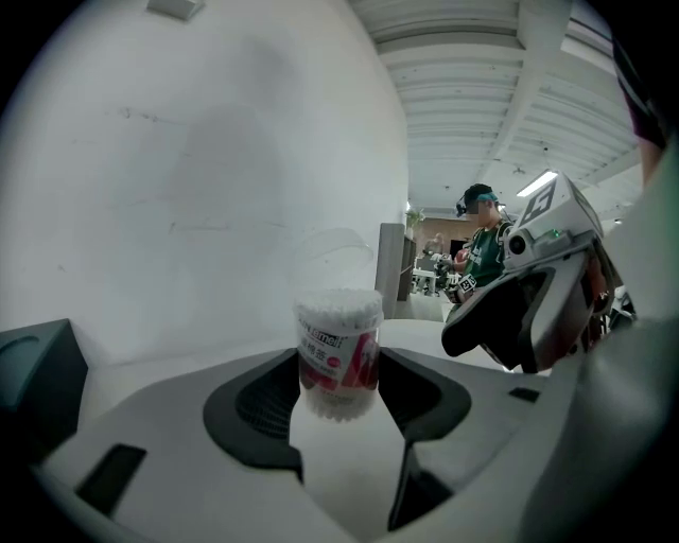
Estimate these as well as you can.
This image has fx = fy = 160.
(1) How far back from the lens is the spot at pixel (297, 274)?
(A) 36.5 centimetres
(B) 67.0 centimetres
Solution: A
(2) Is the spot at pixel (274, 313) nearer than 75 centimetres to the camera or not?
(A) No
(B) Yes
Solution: B
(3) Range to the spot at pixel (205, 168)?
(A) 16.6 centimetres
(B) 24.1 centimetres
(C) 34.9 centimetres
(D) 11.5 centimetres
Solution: A
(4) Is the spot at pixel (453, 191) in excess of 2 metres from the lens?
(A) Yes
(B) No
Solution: A
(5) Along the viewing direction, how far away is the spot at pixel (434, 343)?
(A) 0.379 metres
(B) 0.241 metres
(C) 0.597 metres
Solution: B
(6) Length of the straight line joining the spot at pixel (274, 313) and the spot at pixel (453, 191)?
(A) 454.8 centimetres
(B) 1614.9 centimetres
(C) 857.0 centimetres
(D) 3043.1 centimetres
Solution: A
